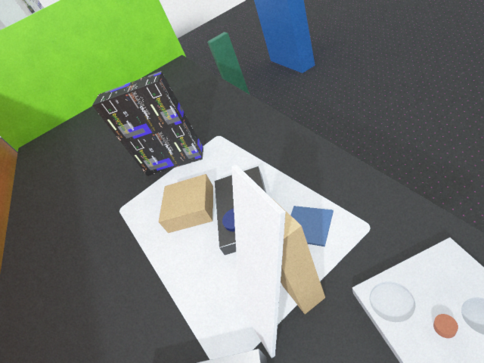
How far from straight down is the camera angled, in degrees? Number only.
48
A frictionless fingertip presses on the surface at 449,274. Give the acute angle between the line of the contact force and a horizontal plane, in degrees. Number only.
90
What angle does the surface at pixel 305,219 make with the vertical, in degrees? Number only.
90
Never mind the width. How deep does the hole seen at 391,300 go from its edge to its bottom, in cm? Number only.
0.7
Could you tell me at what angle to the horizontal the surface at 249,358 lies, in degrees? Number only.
0
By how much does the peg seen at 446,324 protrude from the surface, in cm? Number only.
1.1
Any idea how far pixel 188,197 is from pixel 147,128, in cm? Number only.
17.8
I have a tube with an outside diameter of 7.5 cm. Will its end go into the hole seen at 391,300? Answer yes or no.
no
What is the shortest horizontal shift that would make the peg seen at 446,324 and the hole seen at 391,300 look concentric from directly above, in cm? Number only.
5.3
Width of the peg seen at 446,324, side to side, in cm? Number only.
2.0
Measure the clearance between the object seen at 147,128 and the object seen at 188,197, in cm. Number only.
9.5
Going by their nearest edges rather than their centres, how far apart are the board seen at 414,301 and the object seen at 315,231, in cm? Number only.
7.5
